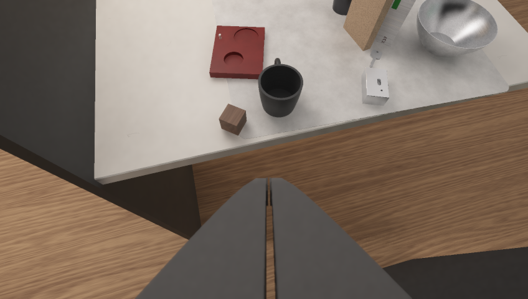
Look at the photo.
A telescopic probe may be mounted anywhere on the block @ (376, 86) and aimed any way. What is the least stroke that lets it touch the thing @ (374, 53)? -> 24 millimetres
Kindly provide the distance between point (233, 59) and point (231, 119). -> 164 millimetres
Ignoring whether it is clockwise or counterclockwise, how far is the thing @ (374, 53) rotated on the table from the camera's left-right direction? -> 62°
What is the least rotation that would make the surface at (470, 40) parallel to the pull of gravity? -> 40°
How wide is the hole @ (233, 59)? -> 39 millimetres
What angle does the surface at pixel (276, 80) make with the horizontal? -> 83°
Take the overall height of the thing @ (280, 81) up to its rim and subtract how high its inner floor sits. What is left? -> 57 millimetres
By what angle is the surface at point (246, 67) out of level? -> 0°
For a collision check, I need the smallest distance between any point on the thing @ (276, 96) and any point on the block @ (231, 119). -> 35 millimetres
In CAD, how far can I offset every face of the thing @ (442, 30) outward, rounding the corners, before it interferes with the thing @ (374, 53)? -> 75 millimetres
